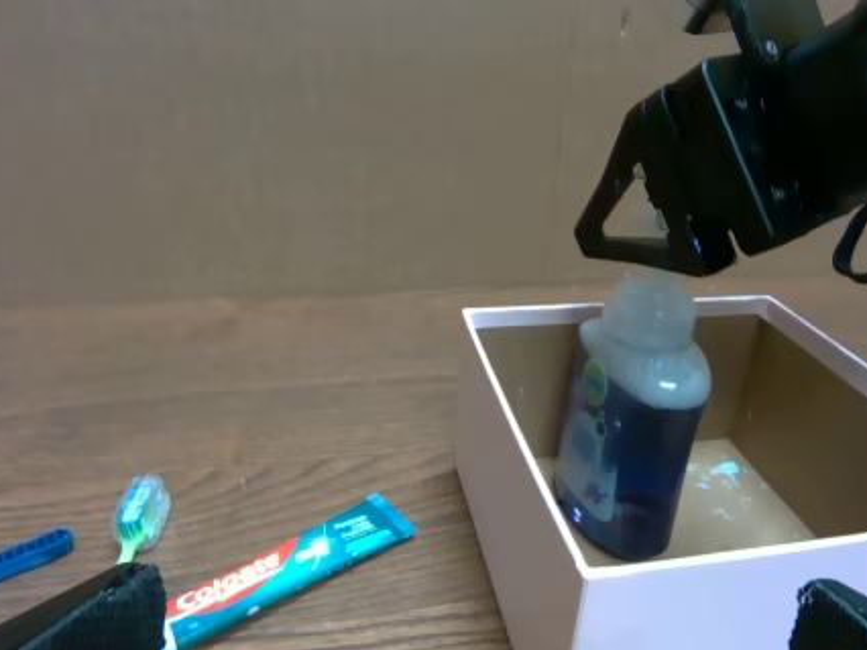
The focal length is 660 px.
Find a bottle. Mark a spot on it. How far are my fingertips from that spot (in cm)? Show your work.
Where the fingertips would meet: pixel (468, 603), depth ~ 9.5 cm
Bottle: pixel (640, 394), depth ~ 28.9 cm
Forward = object depth - fingertip depth = 28.9 - 9.5 = 19.4 cm
Right of the fingertips ~ 7.3 cm
Down from the fingertips ~ -2.3 cm
Total distance = sqrt(forward**2 + right**2 + down**2) = sqrt(19.4**2 + 7.3**2 + (-2.3)**2) = 20.9 cm
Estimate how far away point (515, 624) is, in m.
0.275
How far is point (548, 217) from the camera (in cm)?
62.0
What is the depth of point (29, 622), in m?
0.072
